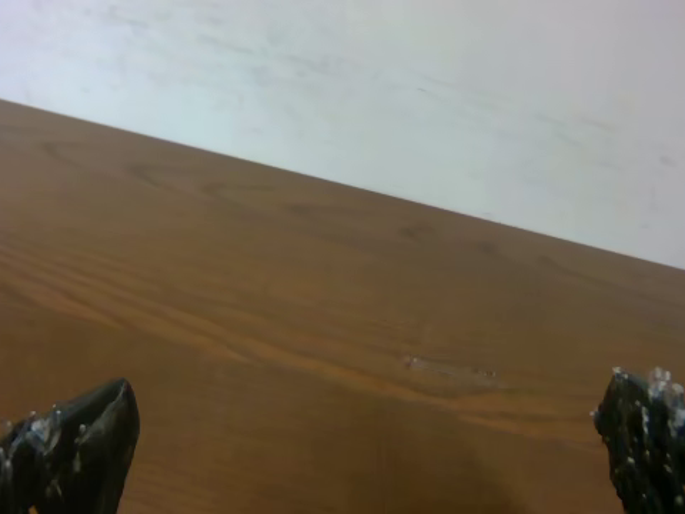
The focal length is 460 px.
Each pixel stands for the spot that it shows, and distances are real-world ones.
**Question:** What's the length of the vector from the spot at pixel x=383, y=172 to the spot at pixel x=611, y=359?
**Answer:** approximately 0.351 m

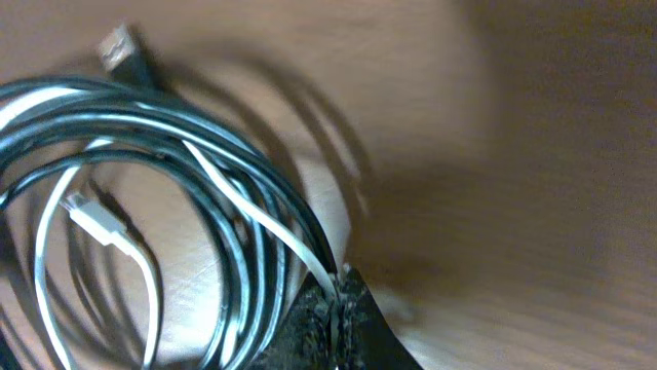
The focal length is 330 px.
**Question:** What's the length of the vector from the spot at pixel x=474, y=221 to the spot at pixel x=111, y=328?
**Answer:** approximately 0.145 m

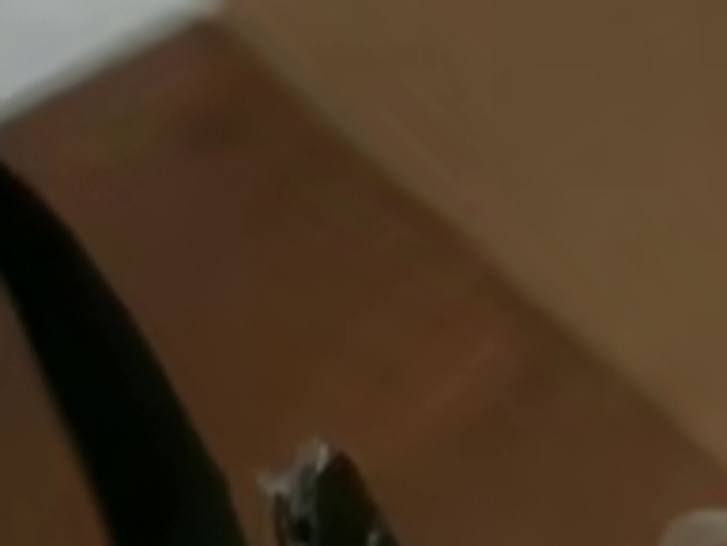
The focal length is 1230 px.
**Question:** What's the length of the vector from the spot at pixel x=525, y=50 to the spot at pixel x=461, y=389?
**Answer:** approximately 0.200 m

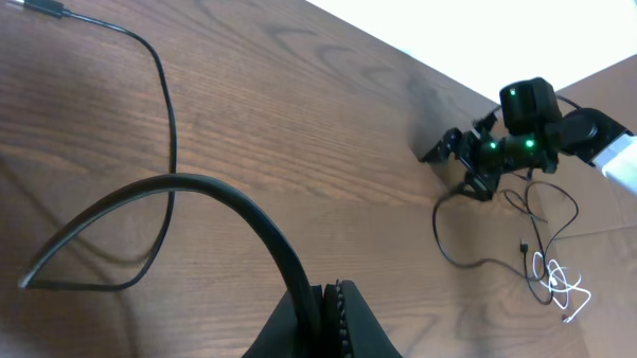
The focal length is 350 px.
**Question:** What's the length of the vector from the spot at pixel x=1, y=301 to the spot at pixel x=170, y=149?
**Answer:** approximately 0.179 m

